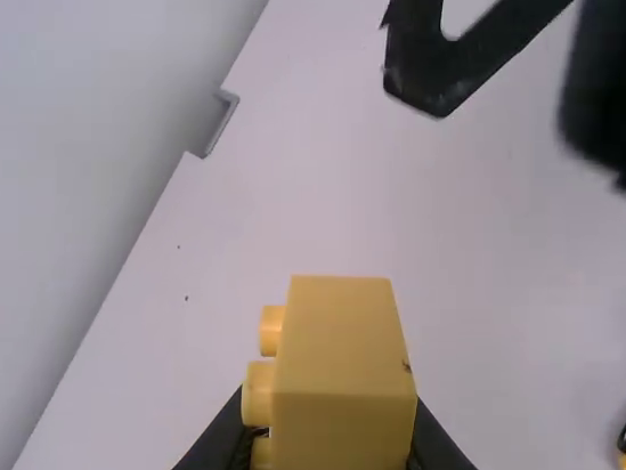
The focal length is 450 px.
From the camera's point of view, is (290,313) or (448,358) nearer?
(290,313)

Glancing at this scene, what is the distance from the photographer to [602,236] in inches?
9.63

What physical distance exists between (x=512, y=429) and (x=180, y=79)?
0.381 m

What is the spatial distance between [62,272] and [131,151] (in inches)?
4.99

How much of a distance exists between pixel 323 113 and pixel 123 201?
0.208 m

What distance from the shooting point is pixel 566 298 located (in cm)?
24.6

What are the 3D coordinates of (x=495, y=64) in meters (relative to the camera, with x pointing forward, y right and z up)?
(0.085, 0.035, 0.033)

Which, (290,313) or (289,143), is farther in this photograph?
(289,143)

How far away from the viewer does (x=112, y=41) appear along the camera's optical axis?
1.160ft

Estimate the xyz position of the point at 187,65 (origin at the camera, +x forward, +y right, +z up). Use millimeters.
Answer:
(410, -115, 156)

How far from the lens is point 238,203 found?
374 mm

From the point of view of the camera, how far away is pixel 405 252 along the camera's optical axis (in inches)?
11.63

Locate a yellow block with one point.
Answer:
[346, 341]

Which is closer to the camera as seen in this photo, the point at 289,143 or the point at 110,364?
the point at 289,143

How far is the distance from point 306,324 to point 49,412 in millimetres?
456

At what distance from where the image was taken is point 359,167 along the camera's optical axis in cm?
32.8

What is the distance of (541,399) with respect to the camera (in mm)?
240

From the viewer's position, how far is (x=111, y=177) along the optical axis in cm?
40.2
